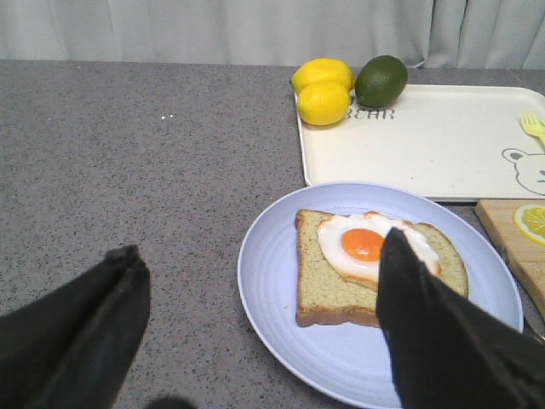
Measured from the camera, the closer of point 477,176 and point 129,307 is point 129,307.
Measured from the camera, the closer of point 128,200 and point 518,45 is point 128,200.
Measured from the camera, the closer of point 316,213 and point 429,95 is point 316,213.
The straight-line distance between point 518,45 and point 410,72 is 19.0 centimetres.
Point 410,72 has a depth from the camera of 72.2 centimetres.
